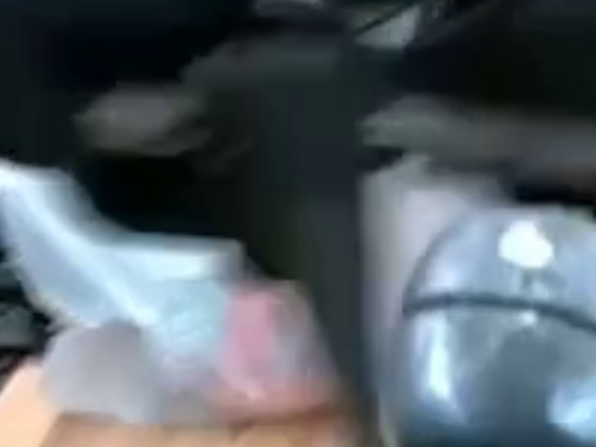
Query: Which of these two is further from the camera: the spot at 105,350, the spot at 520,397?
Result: Farther: the spot at 105,350
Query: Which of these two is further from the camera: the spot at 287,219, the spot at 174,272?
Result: Farther: the spot at 174,272
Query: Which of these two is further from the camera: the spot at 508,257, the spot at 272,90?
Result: Farther: the spot at 272,90
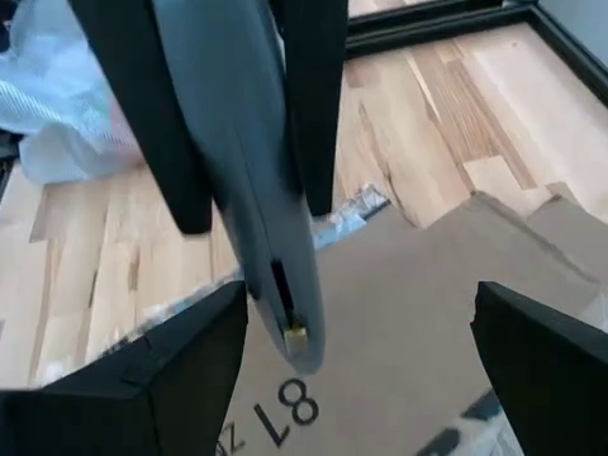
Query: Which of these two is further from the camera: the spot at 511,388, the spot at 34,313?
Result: Farther: the spot at 34,313
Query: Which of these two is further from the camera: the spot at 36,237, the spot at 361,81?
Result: Farther: the spot at 361,81
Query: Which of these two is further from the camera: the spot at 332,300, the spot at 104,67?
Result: Farther: the spot at 332,300
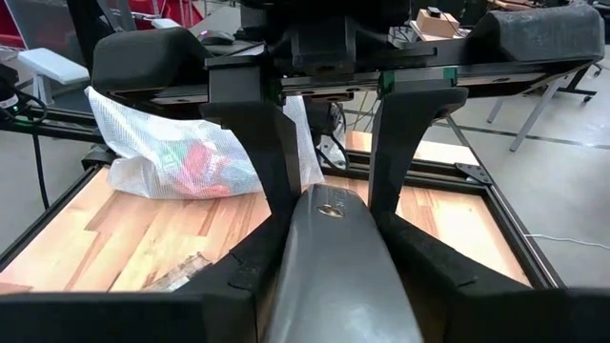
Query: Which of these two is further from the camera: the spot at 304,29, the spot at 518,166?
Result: Farther: the spot at 518,166
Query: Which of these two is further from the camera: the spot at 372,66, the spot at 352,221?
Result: Farther: the spot at 372,66
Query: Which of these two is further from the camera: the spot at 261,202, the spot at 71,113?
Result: Farther: the spot at 71,113
